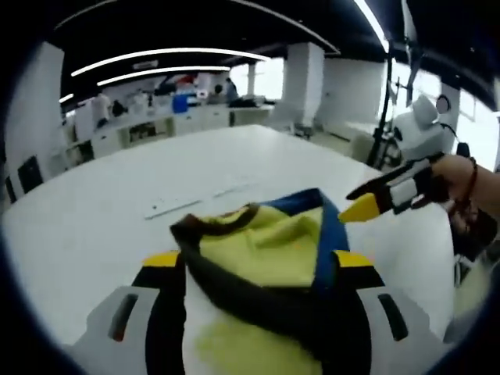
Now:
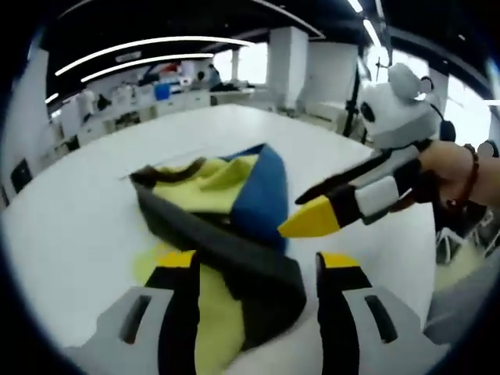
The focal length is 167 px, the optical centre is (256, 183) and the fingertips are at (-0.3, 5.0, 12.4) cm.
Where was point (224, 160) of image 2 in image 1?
[279, 209]
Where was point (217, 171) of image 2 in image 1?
[275, 224]
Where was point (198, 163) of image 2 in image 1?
[252, 213]
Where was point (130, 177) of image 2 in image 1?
[169, 229]
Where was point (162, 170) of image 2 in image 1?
[208, 221]
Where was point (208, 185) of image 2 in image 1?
[267, 242]
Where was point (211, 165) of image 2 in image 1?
[264, 214]
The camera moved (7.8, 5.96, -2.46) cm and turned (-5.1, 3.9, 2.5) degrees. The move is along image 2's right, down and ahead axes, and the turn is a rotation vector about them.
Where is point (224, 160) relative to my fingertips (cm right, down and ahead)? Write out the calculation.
Same point in image 1: (279, 209)
Lens distortion: small
With the camera's turn undone = (279, 209) rotated by (5.1, -3.9, -2.5) degrees = (268, 193)
Parallax in x = 268 - 224 = 44 px
Pixels from centre = 268 - 256 = 12 px
Depth = (focal length * move right - pixels from centre * move ahead) / parallax = (167 * 7.8 - 12 * (-2.46)) / 44 = (1302.6 - (-29.52)) / 44 = 1332.12 / 44 = 30.3 cm
Right of the camera = (x - centre x) * depth / focal length = (224 - 256) * 30.3 / 167 = -5.8 cm
Down from the camera = (y - centre y) * depth / focal length = (160 - 183) * 30.3 / 167 = -4.2 cm
Offset = (right, down, depth) - fingertips = (-5.8, -4.2, 30.3) - (-0.3, 5.0, 12.4) = (-5.5, -9.2, 17.9) cm
Is that point where the fingertips would close? no
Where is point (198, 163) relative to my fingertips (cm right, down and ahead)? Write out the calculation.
Same point in image 1: (252, 213)
Lens distortion: small
With the camera's turn undone = (252, 213) rotated by (5.1, -3.9, -2.5) degrees = (242, 198)
Parallax in x = 242 - 198 = 44 px
Pixels from centre = 242 - 256 = -14 px
Depth = (focal length * move right - pixels from centre * move ahead) / parallax = (167 * 7.8 - (-14) * (-2.46)) / 44 = (1302.6 - 34.44) / 44 = 1268.16 / 44 = 28.8 cm
Right of the camera: about -10.5 cm
Down from the camera: about -3.6 cm
Offset = (right, down, depth) - fingertips = (-10.5, -3.6, 28.8) - (-0.3, 5.0, 12.4) = (-10.2, -8.6, 16.4) cm
Is that point where the fingertips would close? no
